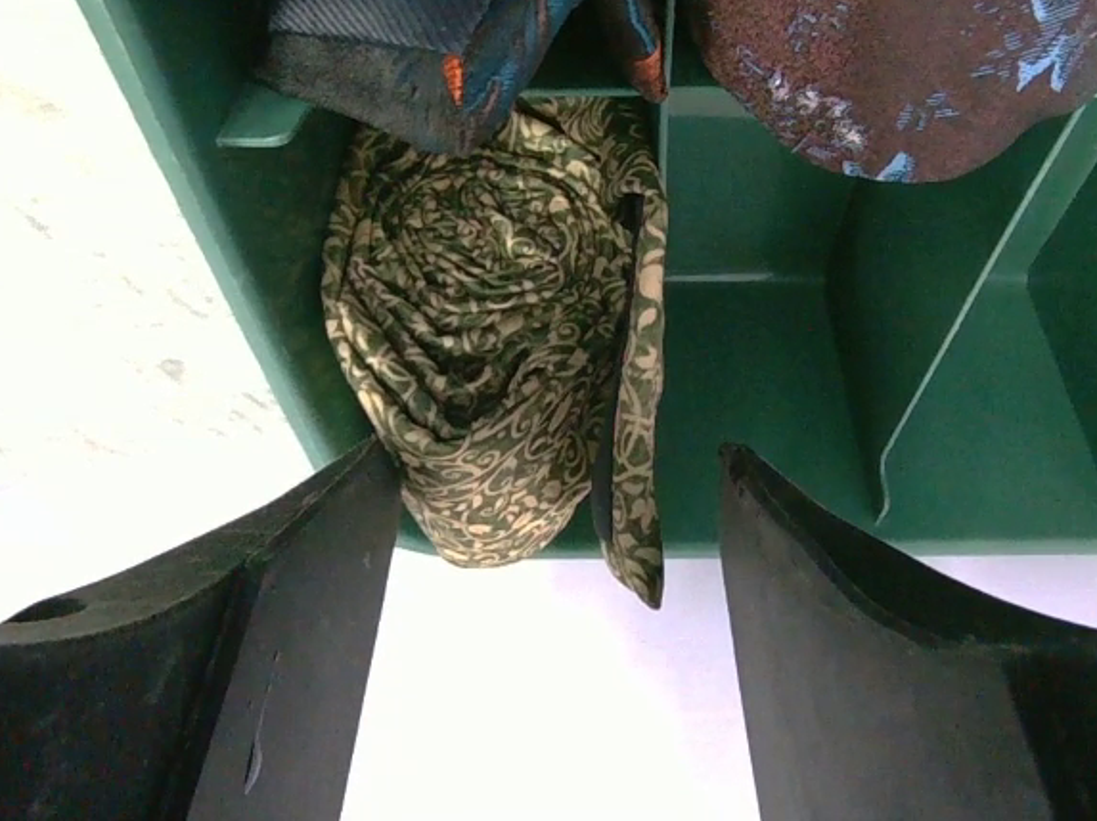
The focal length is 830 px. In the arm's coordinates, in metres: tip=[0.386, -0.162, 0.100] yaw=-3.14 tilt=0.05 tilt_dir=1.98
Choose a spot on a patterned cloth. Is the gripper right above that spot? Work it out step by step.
Patterned cloth: pixel (489, 270)
Going straight down, the gripper lands at: (553, 462)
Offset right in the picture ≈ -0.009 m
Offset up in the picture ≈ 0.034 m
Picture right, in the arm's axes = (cos(yaw), sin(yaw)) = (cos(-3.14), sin(-3.14)) = (-1.000, -0.002)
Picture up, in the arm's axes = (-sin(yaw), cos(yaw)) = (0.002, -1.000)
Move = offset right × picture right + offset up × picture up = -0.009 × (-1.000, -0.002) + 0.034 × (0.002, -1.000) = (0.009, -0.034) m
Goal = tip + move = (0.386, -0.162) + (0.009, -0.034) = (0.395, -0.196) m
Distance to move = √(0.009² + (-0.034)²) = 0.035 m
Lined up (within 0.02 m)? 0.035 ≥ 0.02, so no
